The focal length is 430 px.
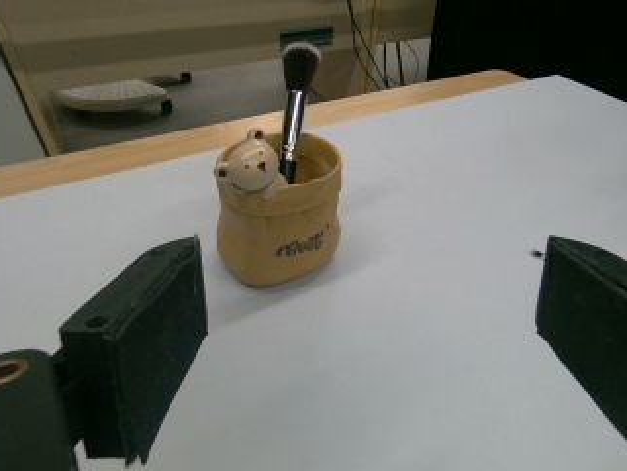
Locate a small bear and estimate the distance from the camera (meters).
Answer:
[249,165], 0.224 meters

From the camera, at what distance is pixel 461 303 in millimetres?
280

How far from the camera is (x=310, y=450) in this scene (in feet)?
0.679

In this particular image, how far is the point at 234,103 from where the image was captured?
6.465ft

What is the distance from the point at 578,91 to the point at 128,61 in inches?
48.52

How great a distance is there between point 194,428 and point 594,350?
0.632 feet

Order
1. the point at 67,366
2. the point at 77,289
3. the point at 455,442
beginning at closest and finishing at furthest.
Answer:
the point at 67,366
the point at 455,442
the point at 77,289

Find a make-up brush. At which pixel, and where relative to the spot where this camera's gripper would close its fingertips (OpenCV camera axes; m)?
(298, 93), offset (-0.023, -0.101, 0.167)

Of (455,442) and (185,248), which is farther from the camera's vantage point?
(455,442)

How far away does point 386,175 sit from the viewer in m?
0.400

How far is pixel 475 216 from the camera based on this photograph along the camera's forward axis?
353 mm

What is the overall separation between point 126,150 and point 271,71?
2004mm

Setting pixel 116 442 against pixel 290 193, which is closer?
pixel 116 442

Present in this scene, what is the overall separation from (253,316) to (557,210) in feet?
0.905

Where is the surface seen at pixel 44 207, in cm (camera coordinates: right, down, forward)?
(-21.9, -2.3, 35.1)

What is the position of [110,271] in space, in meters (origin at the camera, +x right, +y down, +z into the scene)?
(-0.140, 0.025, 0.298)

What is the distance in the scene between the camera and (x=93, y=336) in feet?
0.204

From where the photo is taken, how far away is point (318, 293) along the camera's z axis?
0.937ft

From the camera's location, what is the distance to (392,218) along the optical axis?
0.349m
